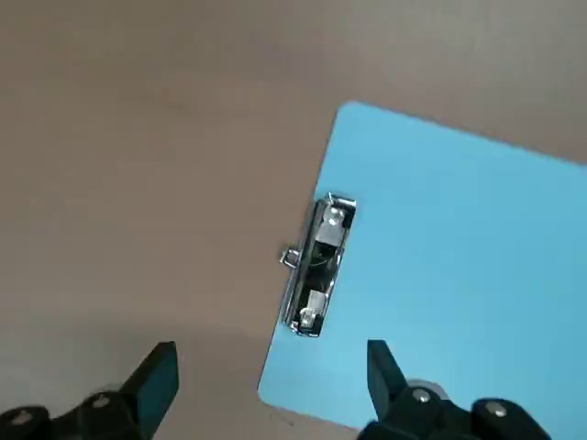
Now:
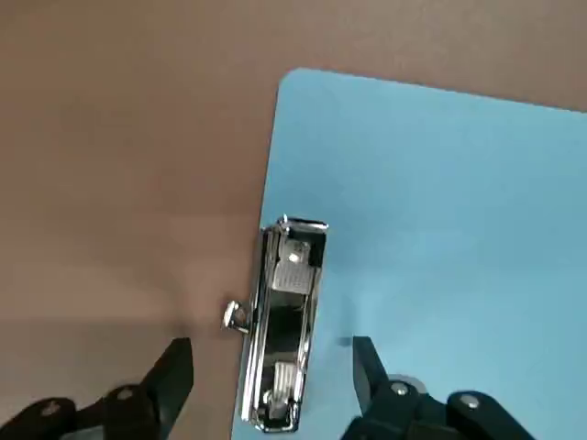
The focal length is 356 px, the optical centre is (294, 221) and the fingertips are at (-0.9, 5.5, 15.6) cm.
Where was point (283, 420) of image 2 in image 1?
[311, 329]
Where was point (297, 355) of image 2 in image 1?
[325, 286]
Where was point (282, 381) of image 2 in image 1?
[313, 303]
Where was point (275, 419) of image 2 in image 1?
[305, 327]
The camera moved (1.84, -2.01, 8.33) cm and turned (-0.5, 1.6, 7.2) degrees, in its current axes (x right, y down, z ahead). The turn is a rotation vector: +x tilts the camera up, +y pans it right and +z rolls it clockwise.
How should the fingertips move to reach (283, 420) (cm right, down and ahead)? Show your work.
Same point in image 1: (311, 329)
Lens distortion: small
Without the rotation = (311, 329) rotated by (0.5, -1.6, -7.2) degrees = (314, 323)
Parallax in y = 323 - 420 = -97 px
Pixels from centre = 323 - 221 = 102 px
Depth = (focal length × move down - pixels from centre × move ahead) / parallax = (356 × (-2.01) - 102 × 8.33) / (-97) = (-715.56 - 849.66) / (-97) = -1565.22 / (-97) = 16.1 cm
Right of the camera = (x - centre x) × depth / focal length = (283 - 294) × 16.1 / 356 = -0.5 cm
Down from the camera = (y - centre y) × depth / focal length = (420 - 221) × 16.1 / 356 = 9.0 cm
Offset = (right, down, depth) - fingertips = (-0.5, 9.0, 16.1) - (-0.9, 5.5, 15.6) = (0.4, 3.5, 0.5) cm
Between the fingers? no
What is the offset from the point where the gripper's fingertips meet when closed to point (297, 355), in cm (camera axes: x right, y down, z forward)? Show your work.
Same point in image 1: (325, 286)
Lens distortion: small
Without the rotation = (325, 286) rotated by (0.5, -1.6, -7.2) degrees = (323, 279)
Parallax in y = 279 - 355 = -76 px
Pixels from centre = 279 - 221 = 58 px
Depth = (focal length × move down - pixels from centre × move ahead) / parallax = (356 × (-2.01) - 58 × 8.33) / (-76) = (-715.56 - 483.14) / (-76) = -1198.7 / (-76) = 15.8 cm
Right of the camera = (x - centre x) × depth / focal length = (297 - 294) × 15.8 / 356 = 0.1 cm
Down from the camera = (y - centre y) × depth / focal length = (355 - 221) × 15.8 / 356 = 5.9 cm
Offset = (right, down, depth) - fingertips = (0.1, 5.9, 15.8) - (-0.9, 5.5, 15.6) = (1.0, 0.4, 0.2) cm
Between the fingers? yes
